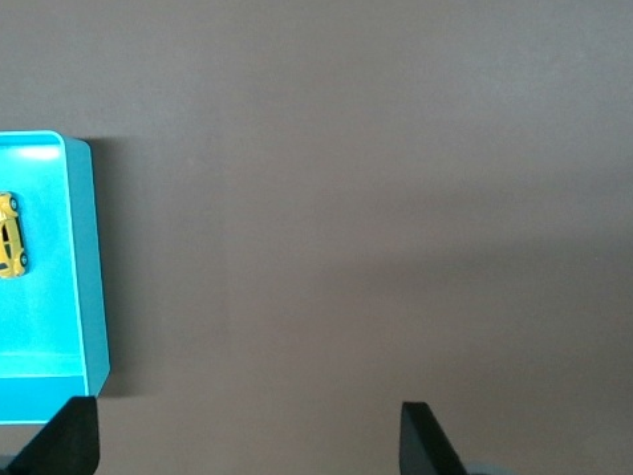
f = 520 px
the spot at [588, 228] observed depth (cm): 66.8
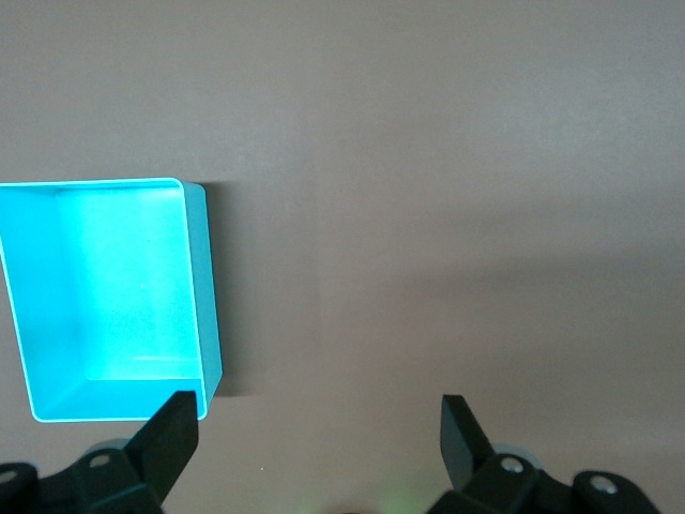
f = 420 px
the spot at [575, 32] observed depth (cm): 54.7
